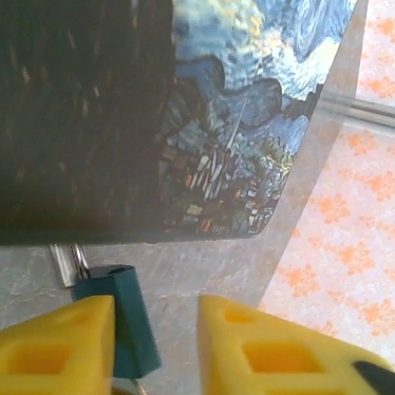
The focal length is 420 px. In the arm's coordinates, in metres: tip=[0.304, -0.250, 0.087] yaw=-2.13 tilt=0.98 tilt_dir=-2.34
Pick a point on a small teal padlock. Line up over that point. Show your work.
Small teal padlock: pixel (123, 315)
Where the gripper would land: (117, 293)
Gap right in the image ~ -0.002 m
Gap up in the image ~ -0.004 m
Image right, in the arm's axes = (cos(yaw), sin(yaw)) = (cos(-2.13), sin(-2.13)) = (-0.531, -0.848)
Image up, in the arm's axes = (-sin(yaw), cos(yaw)) = (0.848, -0.531)
Move = gap right * image right + gap up * image up = -0.002 * (-0.531, -0.848) + (-0.004) * (0.848, -0.531) = (-0.002, 0.004) m
Goal = tip + move = (0.304, -0.250) + (-0.002, 0.004) = (0.302, -0.246) m
Distance to move = sqrt((-0.002)**2 + 0.004**2) = 0.004 m
Lined up already (within 0.02 m)? 0.004 < 0.02, so yes
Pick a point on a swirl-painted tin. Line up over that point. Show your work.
Swirl-painted tin: pixel (240, 46)
Where the gripper would land: (117, 293)
Gap right in the image ~ 0.035 m
Gap up in the image ~ 0.051 m
Image right, in the arm's axes = (cos(yaw), sin(yaw)) = (cos(-2.13), sin(-2.13)) = (-0.531, -0.848)
Image up, in the arm's axes = (-sin(yaw), cos(yaw)) = (0.848, -0.531)
Move = gap right * image right + gap up * image up = 0.035 * (-0.531, -0.848) + 0.051 * (0.848, -0.531) = (0.025, -0.057) m
Goal = tip + move = (0.304, -0.250) + (0.025, -0.057) = (0.329, -0.307) m
Distance to move = sqrt(0.025**2 + (-0.057)**2) = 0.062 m
Lined up already (within 0.02 m)? 0.062 >= 0.02, so no
